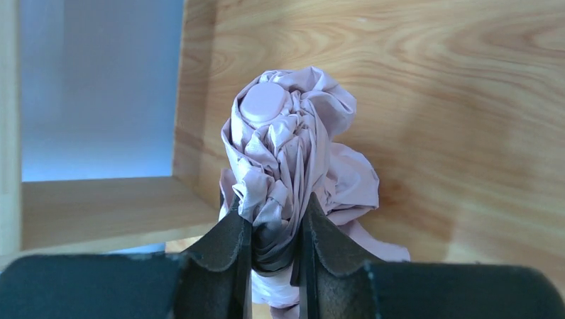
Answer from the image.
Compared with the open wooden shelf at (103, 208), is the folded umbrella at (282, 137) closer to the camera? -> yes
